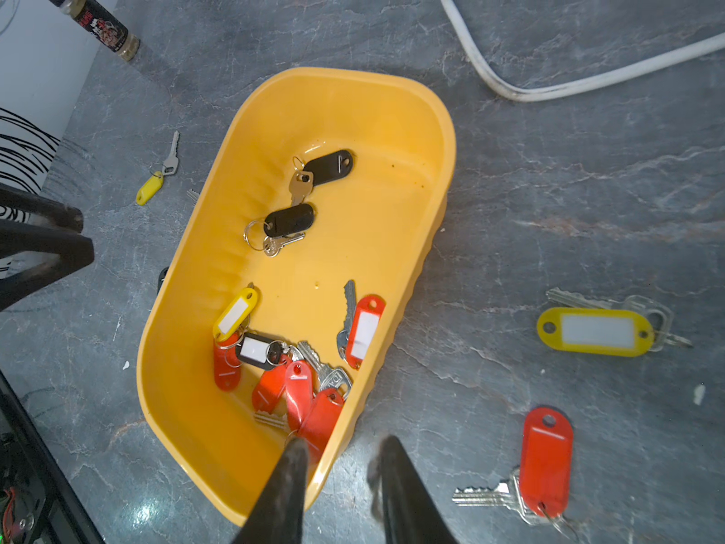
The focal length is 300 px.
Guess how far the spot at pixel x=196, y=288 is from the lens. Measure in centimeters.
I'd estimate 22.8 centimeters.

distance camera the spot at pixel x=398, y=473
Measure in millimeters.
That's 76 millimeters.

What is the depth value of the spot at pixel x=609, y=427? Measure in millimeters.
Looks like 163 millimeters.

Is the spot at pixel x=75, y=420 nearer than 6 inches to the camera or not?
no

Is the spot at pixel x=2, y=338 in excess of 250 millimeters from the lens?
yes

